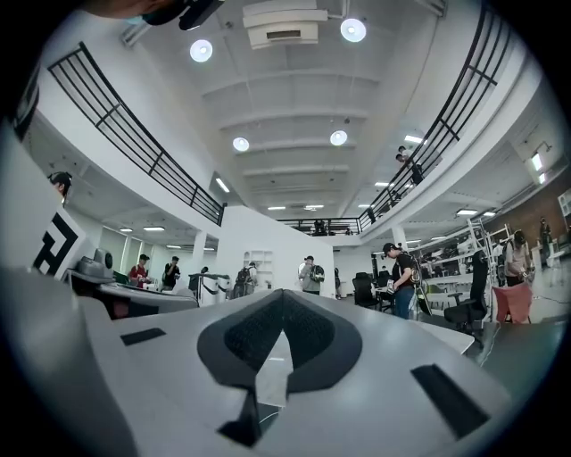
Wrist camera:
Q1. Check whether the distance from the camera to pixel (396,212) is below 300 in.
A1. Yes.

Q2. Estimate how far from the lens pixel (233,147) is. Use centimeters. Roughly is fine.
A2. That's 572 cm.

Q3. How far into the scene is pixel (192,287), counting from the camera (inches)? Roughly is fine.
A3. Depth: 120 in.

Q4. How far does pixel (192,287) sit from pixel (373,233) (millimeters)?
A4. roughly 6471 mm

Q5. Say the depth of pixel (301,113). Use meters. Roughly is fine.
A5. Roughly 4.23 m.

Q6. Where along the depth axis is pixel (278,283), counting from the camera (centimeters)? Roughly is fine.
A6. 419 cm.

